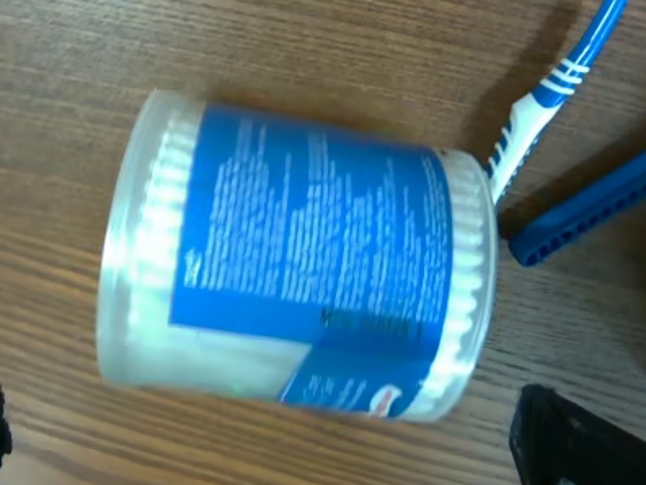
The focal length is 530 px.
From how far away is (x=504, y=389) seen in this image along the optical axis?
22.2cm

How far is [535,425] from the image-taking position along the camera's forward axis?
93 mm

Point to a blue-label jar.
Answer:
[302,280]

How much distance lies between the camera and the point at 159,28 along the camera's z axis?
0.158 meters

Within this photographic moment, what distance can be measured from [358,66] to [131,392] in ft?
0.523

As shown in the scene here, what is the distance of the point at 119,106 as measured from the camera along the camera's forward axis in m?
0.168

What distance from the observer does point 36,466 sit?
23.5cm

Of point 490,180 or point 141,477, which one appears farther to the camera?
point 141,477

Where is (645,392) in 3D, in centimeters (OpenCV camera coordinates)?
(12.5, 5.9, 22.4)

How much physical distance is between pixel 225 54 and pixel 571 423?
13.4 centimetres

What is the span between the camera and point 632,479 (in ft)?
0.233

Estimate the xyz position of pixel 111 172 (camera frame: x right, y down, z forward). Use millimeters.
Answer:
(-74, -25, 177)

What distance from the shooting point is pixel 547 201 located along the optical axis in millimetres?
188

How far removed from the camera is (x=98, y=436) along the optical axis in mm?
228

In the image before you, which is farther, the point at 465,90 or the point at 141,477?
the point at 141,477

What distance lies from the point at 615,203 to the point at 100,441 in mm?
223

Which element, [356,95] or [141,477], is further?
[141,477]

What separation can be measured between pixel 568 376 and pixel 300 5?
0.563 ft
